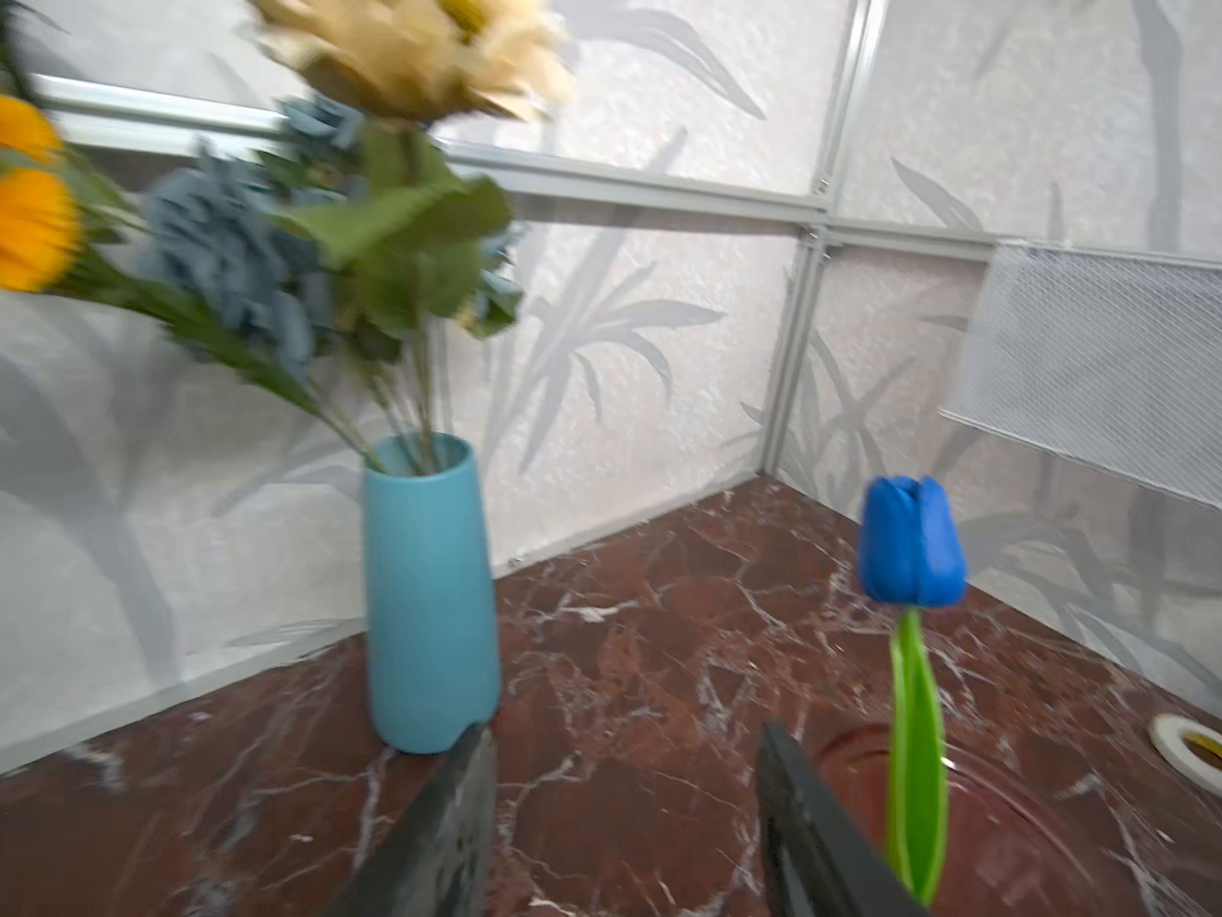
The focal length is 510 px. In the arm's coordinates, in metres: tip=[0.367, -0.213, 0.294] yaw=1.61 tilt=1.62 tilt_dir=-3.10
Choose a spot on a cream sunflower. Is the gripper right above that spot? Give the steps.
Cream sunflower: at (409, 56)
Where the gripper would land: below the picture
Gap right in the picture ≈ -0.060 m
Gap up in the picture ≈ 0.085 m
Picture right, in the arm's axes = (cos(yaw), sin(yaw)) = (cos(1.61), sin(1.61)) = (-0.039, 0.999)
Picture up, in the arm's axes = (-sin(yaw), cos(yaw)) = (-0.999, -0.039)
Move = gap right × picture right + gap up × picture up = -0.060 × (-0.039, 0.999) + 0.085 × (-0.999, -0.039) = (-0.083, -0.063) m
Target = tip + move = (0.367, -0.213) + (-0.083, -0.063) = (0.284, -0.276) m
Distance to move = √((-0.083)² + (-0.063)²) = 0.104 m
Lined up (within 0.02 m)? 0.104 ≥ 0.02, so no
